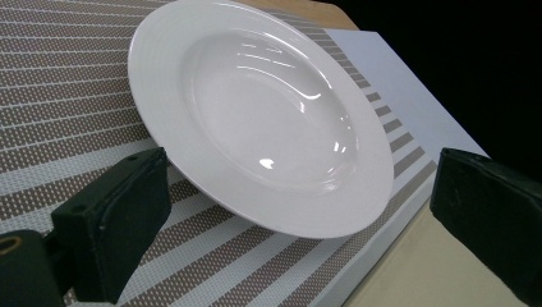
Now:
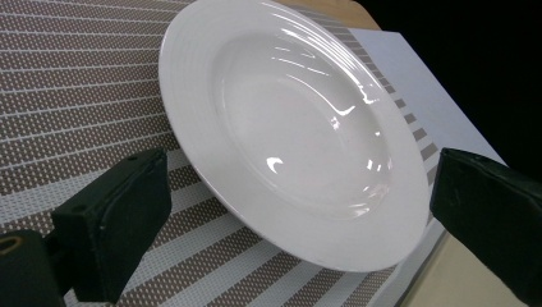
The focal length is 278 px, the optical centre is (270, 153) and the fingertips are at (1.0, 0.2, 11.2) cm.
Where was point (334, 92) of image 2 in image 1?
[301, 82]
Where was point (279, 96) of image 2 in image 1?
[246, 88]
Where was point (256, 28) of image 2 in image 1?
[222, 27]
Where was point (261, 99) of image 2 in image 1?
[229, 91]
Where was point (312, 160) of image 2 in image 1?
[279, 143]
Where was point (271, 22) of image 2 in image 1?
[238, 22]
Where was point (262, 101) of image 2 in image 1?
[230, 93]
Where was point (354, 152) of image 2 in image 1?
[321, 136]
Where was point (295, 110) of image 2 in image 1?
[263, 100]
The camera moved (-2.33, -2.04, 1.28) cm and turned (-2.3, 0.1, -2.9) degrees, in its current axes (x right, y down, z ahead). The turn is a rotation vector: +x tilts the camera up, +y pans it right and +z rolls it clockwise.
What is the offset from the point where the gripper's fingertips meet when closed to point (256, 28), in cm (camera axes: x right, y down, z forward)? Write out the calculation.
In image 1: (222, 27)
Lens distortion: small
With the camera's turn undone = (222, 27) rotated by (2.3, -0.1, 2.9) degrees = (227, 11)
Disparity in x = 227 - 256 = -29 px
Pixels from centre = 227 - 270 = -43 px
Depth = (focal length · move right - pixels from centre · move ahead) / disparity = (278 · (-2.33) - (-43) · 1.28) / (-29) = (-647.74 - (-55.04)) / (-29) = -592.7 / (-29) = 20.4 cm
Right of the camera = (x - centre x) · depth / focal length = (256 - 270) · 20.4 / 278 = -1.0 cm
Down from the camera = (y - centre y) · depth / focal length = (28 - 153) · 20.4 / 278 = -9.2 cm
From the fingertips = (right, down, depth) - fingertips = (-1.0, -9.2, 20.4) - (1.0, 0.2, 11.2) = (-2.0, -9.4, 9.2) cm
Would the fingertips close on that exact spot? no
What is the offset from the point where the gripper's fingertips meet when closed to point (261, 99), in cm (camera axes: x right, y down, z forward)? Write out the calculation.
In image 1: (229, 91)
Lens distortion: small
With the camera's turn undone = (229, 91) rotated by (2.3, -0.1, 2.9) degrees = (232, 77)
Disparity in x = 232 - 261 = -29 px
Pixels from centre = 232 - 270 = -38 px
Depth = (focal length · move right - pixels from centre · move ahead) / disparity = (278 · (-2.33) - (-38) · 1.28) / (-29) = (-647.74 - (-48.64)) / (-29) = -599.1 / (-29) = 20.7 cm
Right of the camera = (x - centre x) · depth / focal length = (261 - 270) · 20.7 / 278 = -0.7 cm
Down from the camera = (y - centre y) · depth / focal length = (99 - 153) · 20.7 / 278 = -4.0 cm
From the fingertips = (right, down, depth) - fingertips = (-0.7, -4.0, 20.7) - (1.0, 0.2, 11.2) = (-1.7, -4.2, 9.5) cm
Would the fingertips close on that exact spot? no
